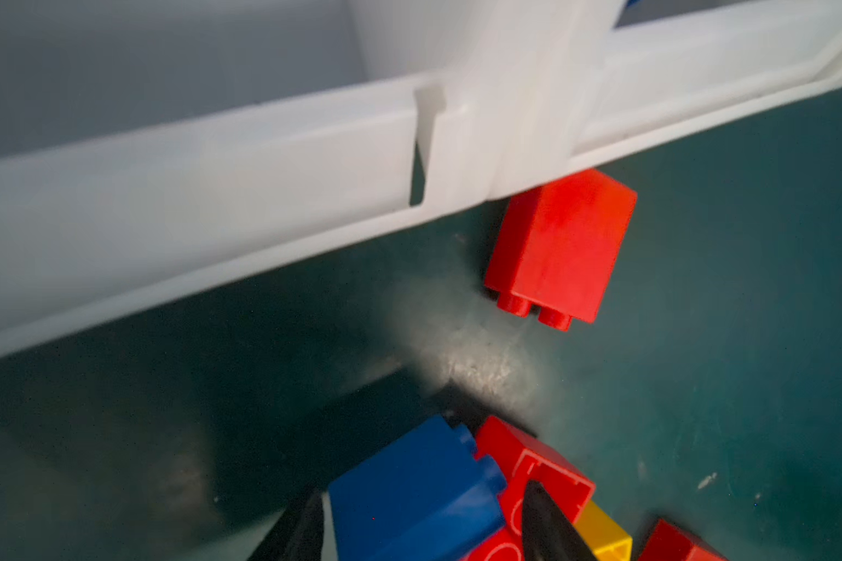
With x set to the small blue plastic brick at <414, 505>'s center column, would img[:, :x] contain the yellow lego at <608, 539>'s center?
no
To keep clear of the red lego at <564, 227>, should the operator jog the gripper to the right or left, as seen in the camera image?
left
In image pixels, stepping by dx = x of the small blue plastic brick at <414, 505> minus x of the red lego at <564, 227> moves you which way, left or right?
left
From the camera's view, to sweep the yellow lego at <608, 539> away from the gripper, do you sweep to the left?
no
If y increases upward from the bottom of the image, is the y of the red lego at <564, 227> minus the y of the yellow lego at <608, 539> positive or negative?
positive
